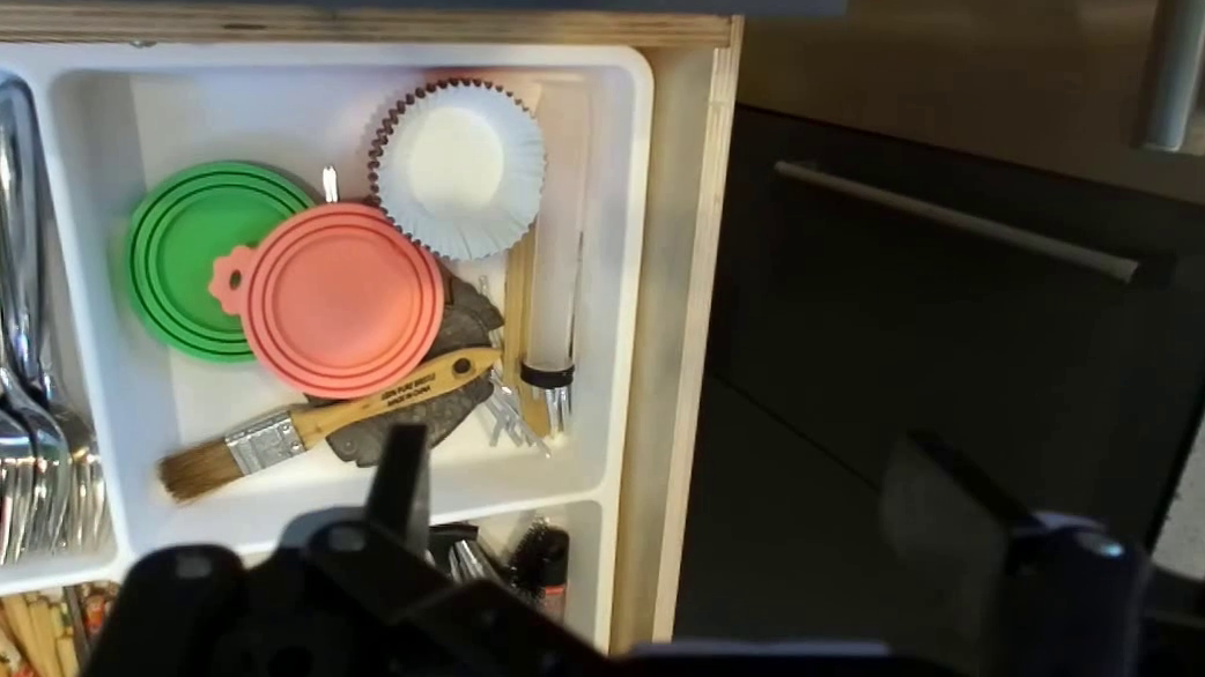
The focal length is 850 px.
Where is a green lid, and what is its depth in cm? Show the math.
Position in the image: (202, 259)
Endpoints: (169, 344), (241, 161)
Size in the image = √((241 - 169)² + (344 - 161)²) = 197 px
Actual size ≈ 8.9 cm
Distance from the camera = focal length · actual size / size in the image = 850 · 8.9 / 197 = 38.4 cm
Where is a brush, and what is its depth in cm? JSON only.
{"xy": [329, 417], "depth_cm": 41.0}
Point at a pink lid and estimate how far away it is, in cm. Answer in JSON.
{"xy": [341, 298], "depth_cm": 39.7}
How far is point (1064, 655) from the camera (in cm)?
8.6
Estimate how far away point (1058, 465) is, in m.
0.553
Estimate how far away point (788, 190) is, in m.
0.784
